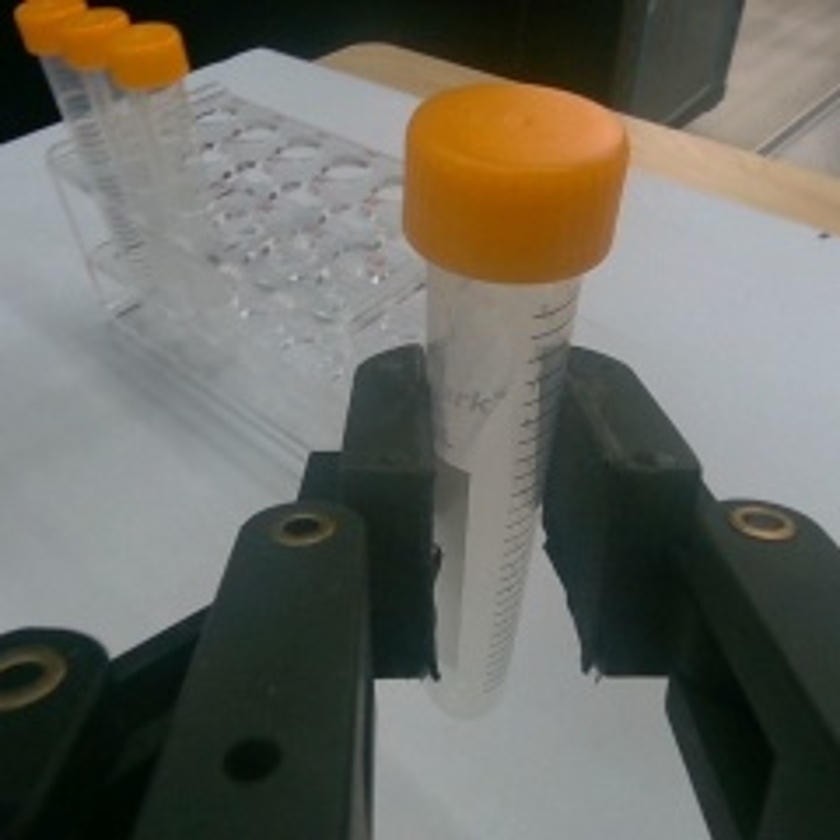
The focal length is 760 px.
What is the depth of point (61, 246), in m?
0.359
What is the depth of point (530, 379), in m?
0.075
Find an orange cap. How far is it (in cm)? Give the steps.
Position in the image: (519, 148)
Edge pixels: (409, 178), (622, 188)
Apparent span = √((622 − 409)² + (188 − 178)²) = 213 px
Physical span ≈ 1.7 cm
Depth = focal length × physical span ÷ apparent span = 760 × 1.7 ÷ 213 = 6.1 cm
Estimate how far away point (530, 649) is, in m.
0.208
